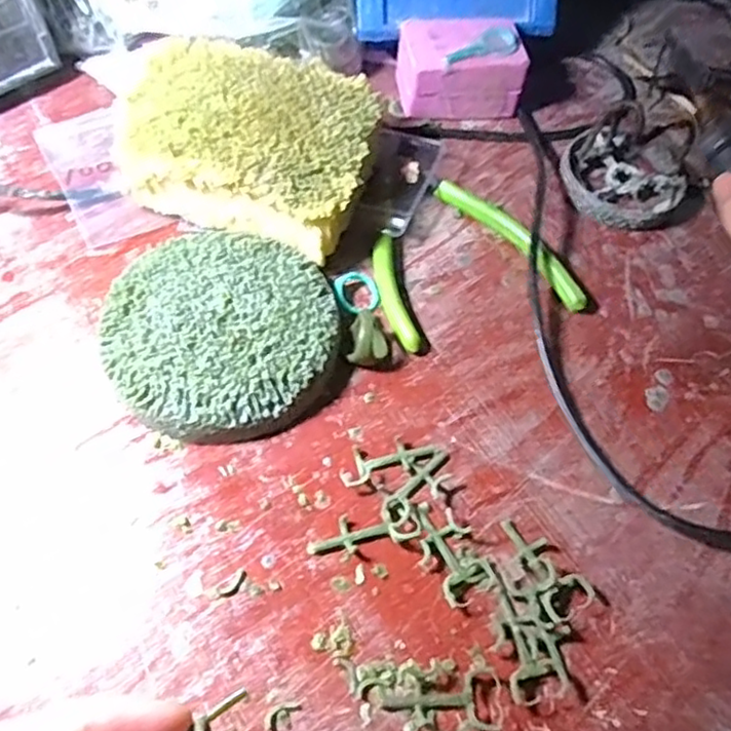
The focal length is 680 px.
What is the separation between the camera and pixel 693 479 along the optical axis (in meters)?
0.30

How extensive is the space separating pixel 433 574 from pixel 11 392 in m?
0.20

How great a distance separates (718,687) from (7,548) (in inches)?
10.96

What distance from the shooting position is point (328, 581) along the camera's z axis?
26.6 cm

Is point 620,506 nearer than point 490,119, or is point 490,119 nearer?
point 620,506

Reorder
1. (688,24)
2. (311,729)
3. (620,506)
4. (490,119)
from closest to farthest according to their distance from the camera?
(311,729)
(620,506)
(490,119)
(688,24)

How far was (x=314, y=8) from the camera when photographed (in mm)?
405

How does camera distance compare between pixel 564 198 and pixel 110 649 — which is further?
pixel 564 198

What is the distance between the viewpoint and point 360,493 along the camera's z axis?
28.5 centimetres

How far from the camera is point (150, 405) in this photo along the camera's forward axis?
28.4 cm

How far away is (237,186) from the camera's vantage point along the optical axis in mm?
315

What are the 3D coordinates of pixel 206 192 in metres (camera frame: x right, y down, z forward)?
(-0.076, -0.083, 0.325)

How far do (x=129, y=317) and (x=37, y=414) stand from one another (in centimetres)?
5.9

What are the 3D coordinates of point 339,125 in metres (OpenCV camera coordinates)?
(-0.013, -0.118, 0.334)

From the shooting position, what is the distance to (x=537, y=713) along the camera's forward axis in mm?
247

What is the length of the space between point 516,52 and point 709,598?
29.9 centimetres

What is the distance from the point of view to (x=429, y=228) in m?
0.37

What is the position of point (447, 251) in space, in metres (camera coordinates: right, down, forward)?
(0.043, -0.060, 0.359)

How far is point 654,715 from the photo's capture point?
249 millimetres

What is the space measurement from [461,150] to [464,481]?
0.20m

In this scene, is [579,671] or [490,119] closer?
[579,671]

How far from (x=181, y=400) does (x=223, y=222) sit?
0.10 metres

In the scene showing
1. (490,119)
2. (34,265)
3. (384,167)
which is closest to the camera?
(34,265)
